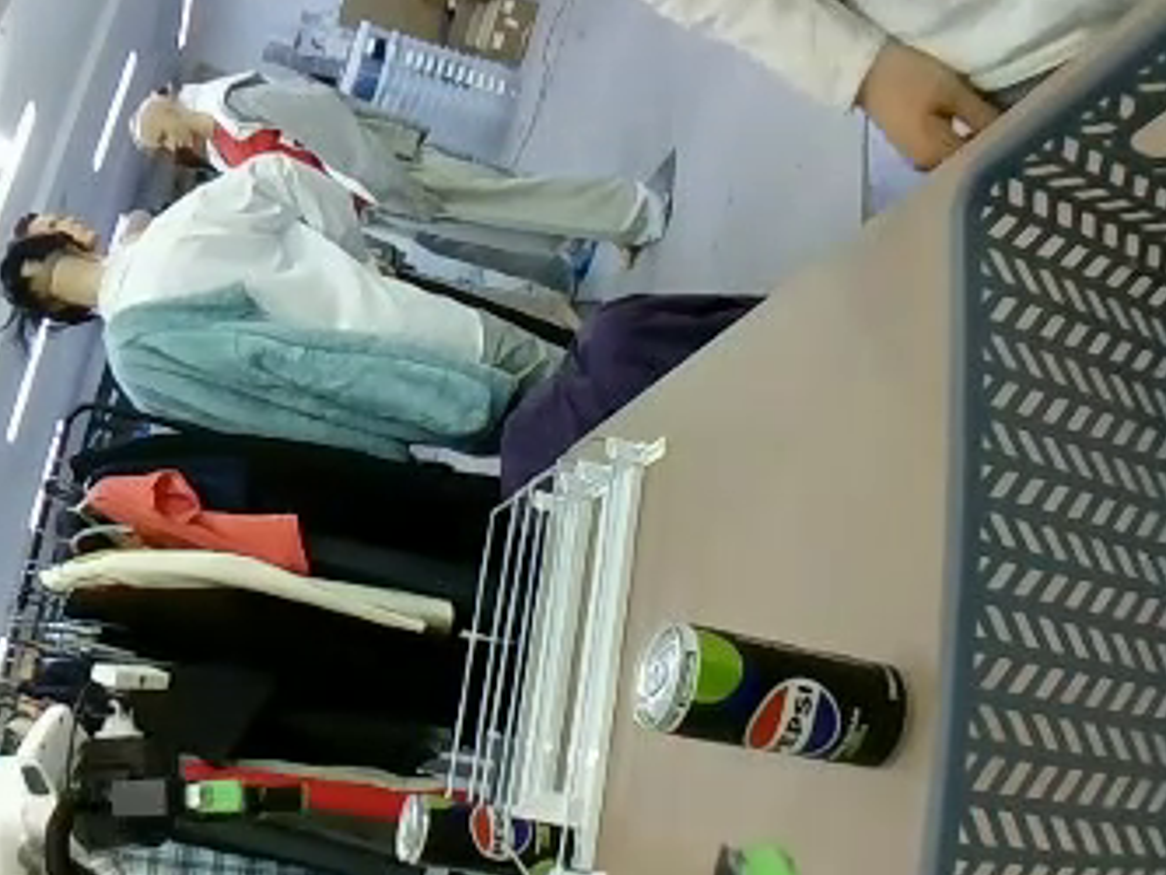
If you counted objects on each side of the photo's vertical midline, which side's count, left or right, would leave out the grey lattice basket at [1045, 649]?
Left
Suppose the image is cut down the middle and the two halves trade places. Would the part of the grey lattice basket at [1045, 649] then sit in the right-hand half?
No
